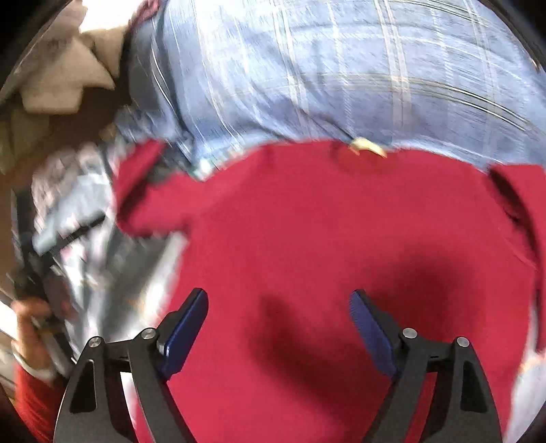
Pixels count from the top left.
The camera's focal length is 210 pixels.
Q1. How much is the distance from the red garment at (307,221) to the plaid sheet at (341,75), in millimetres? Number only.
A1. 205

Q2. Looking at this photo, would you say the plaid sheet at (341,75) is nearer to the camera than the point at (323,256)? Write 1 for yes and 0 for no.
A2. 0

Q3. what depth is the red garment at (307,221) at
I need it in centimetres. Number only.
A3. 18.4

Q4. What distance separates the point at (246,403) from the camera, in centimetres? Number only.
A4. 10.9

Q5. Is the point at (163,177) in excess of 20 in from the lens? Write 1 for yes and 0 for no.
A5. 0

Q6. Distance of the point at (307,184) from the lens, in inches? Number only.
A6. 8.4

